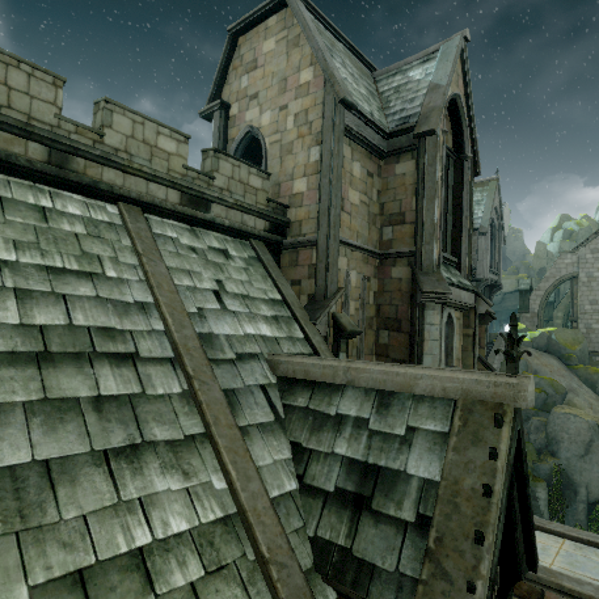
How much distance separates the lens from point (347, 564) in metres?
6.10

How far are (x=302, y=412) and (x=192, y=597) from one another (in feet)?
12.2

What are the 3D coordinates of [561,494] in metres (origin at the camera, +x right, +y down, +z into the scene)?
(15.80, 11.80, 25.07)

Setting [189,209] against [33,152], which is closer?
[33,152]

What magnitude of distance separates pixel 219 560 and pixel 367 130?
12.8m

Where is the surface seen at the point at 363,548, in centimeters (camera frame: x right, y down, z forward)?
(95, 370, 609)

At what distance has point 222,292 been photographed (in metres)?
9.97

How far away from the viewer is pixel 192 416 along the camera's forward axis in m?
6.88

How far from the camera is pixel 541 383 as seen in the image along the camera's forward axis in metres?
32.2

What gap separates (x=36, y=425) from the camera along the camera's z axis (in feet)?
17.1

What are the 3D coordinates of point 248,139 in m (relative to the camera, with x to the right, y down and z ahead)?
(-1.92, -5.97, 15.95)

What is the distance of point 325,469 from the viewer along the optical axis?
7148 millimetres

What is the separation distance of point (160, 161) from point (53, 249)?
3943 mm

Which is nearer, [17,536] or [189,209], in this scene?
[17,536]

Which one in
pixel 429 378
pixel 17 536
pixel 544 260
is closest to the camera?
pixel 17 536

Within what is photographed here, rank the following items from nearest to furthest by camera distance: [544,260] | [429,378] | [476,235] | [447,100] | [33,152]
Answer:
[429,378]
[33,152]
[447,100]
[476,235]
[544,260]

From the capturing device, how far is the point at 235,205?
12.1m

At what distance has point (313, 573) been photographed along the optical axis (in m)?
6.27

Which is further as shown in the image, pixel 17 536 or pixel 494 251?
pixel 494 251

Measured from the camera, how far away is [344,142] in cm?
1331

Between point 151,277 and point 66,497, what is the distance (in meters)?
4.62

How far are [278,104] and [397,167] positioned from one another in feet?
15.3

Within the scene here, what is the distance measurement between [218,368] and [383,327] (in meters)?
7.74
